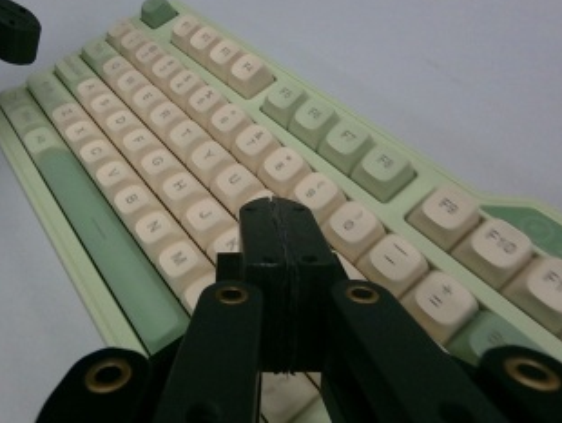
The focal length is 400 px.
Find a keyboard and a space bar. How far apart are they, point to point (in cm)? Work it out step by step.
Keyboard: pixel (165, 127), depth ≈ 19.0 cm
Space bar: pixel (158, 318), depth ≈ 13.8 cm
Offset across the image ≈ 7.7 cm
Depth offset = 19.0 − 13.8 = 5.2 cm
Total distance = √(offset across the image² + depth offset²) = √(7.7² + 5.2²) = 9.3 cm
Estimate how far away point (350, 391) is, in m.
0.065
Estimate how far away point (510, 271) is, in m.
0.123
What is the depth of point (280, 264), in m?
0.078
